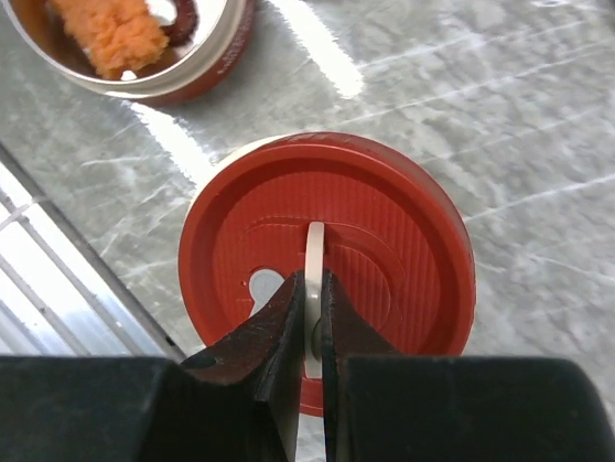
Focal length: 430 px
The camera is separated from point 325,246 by 16.1 centimetres.
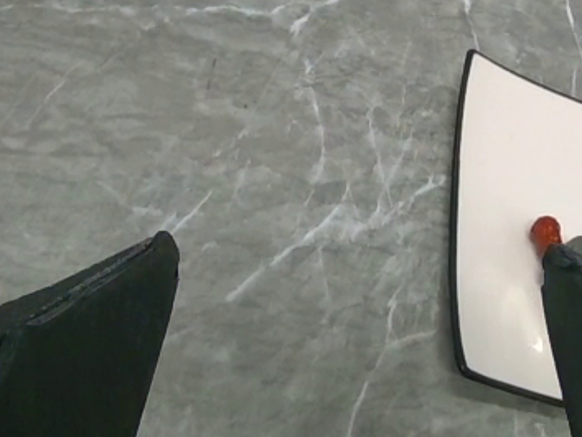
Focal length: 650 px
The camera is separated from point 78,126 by 33.3 centimetres.
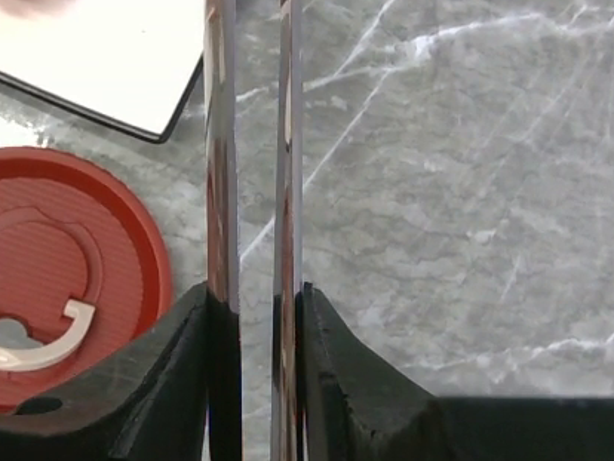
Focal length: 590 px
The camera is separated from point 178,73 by 24.0 centimetres.
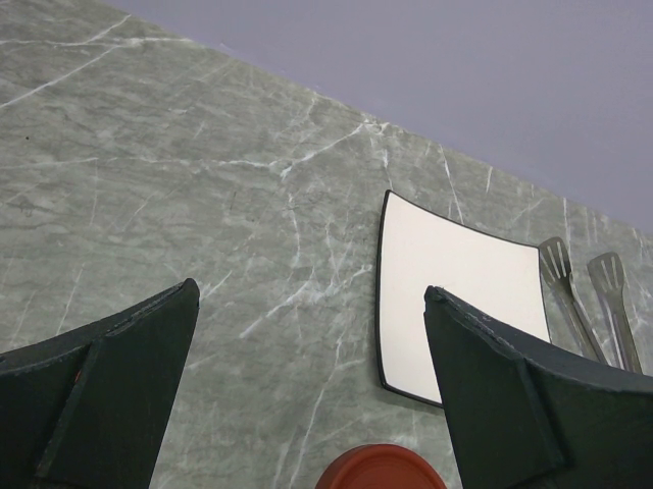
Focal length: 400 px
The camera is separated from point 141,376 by 10.6 centimetres.
